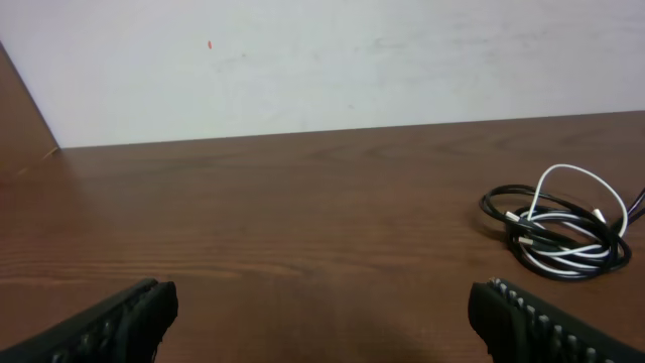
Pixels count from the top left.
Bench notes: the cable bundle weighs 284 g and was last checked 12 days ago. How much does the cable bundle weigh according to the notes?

284 g

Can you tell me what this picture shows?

A mostly bare brown wooden surface with a pale wall behind it, some coiled cables to one side, and two black gripper fingers at the bottom edge.

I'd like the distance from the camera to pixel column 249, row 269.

33.0 centimetres

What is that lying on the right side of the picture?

It's a coiled bundle of black and white cables.

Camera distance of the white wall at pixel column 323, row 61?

54.8 centimetres

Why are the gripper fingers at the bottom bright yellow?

They aren't yellow; the gripper fingers are black.

